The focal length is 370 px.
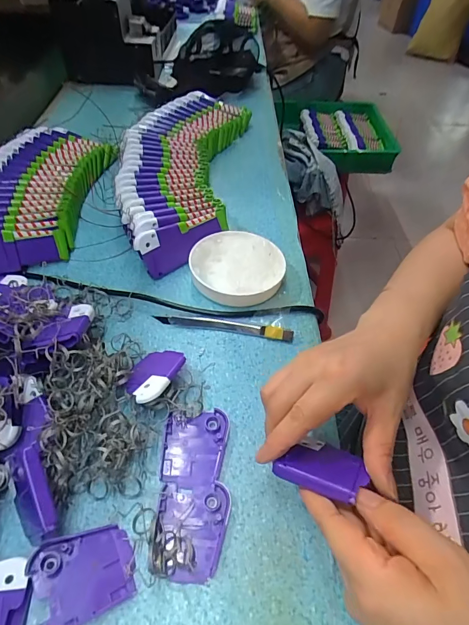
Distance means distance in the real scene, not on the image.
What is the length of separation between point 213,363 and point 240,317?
0.202 ft

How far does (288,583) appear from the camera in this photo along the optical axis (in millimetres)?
252

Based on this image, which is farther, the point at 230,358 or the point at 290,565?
the point at 230,358

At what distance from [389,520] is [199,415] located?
0.534 feet

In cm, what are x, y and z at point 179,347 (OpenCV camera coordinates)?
(-5.5, 3.5, 37.2)

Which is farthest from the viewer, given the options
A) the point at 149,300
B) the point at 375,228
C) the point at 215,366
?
the point at 375,228

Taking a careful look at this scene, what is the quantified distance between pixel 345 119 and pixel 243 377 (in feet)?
4.128

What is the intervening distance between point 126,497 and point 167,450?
4.4cm

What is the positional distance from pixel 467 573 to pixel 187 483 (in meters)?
0.185

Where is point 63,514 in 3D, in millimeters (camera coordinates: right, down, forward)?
(-126, 148, 273)

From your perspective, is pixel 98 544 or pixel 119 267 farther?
pixel 119 267

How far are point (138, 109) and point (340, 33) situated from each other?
0.944 meters

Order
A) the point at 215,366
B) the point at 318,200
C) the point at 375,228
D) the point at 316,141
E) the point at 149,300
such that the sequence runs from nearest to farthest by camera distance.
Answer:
the point at 215,366 < the point at 149,300 < the point at 318,200 < the point at 316,141 < the point at 375,228

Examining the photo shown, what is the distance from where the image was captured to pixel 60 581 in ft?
0.787

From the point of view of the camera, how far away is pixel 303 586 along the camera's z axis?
0.826 feet

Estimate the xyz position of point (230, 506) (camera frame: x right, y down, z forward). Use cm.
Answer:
(-0.3, 14.7, 27.9)

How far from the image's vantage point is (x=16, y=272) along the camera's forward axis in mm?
415

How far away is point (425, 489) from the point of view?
280mm

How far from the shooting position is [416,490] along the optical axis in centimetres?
28.5

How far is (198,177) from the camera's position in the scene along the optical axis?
1.653ft

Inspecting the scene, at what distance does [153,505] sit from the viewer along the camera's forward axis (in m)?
0.279

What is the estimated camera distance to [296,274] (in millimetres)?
444

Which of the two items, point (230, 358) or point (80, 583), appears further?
point (230, 358)
